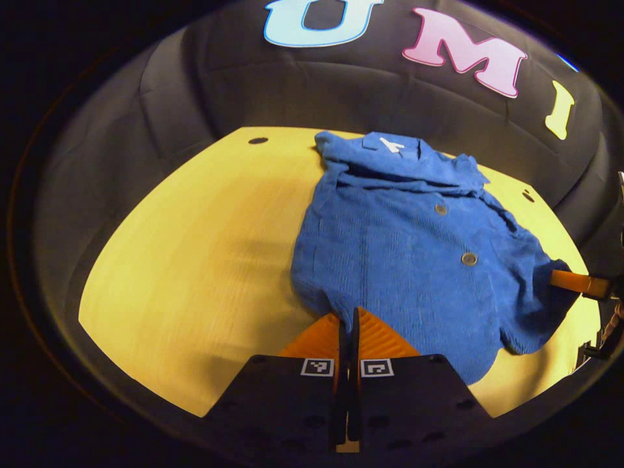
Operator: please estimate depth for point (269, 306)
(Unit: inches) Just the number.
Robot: 7.5
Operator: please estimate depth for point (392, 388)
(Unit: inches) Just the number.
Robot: 2.2
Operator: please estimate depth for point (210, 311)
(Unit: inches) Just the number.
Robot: 7.3
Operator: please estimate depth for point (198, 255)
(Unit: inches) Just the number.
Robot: 9.3
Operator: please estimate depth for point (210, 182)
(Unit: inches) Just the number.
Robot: 14.0
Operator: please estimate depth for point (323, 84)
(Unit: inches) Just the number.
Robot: 16.8
